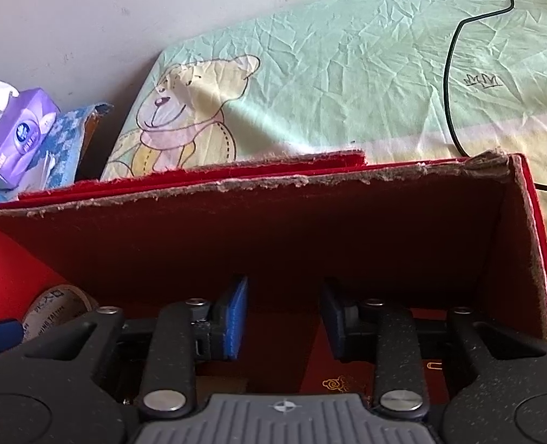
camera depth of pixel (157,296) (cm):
23.4
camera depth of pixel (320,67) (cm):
37.6
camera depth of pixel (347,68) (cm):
36.1
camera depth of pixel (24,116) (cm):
48.3
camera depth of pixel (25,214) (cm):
18.8
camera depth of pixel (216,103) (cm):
38.3
